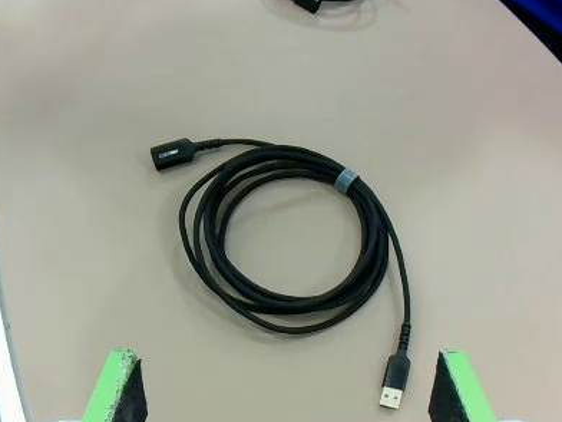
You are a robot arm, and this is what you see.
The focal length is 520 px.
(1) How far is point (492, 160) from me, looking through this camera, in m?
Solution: Roughly 0.433 meters from the viewpoint.
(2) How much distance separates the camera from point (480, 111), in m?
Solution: Point (480, 111) sits about 0.466 meters away.
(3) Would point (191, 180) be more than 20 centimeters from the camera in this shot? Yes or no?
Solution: yes
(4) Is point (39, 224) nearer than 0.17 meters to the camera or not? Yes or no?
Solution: no
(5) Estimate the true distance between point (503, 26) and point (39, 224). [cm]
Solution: I get 53.4 centimeters.
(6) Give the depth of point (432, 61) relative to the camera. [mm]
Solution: Roughly 498 millimeters from the viewpoint.
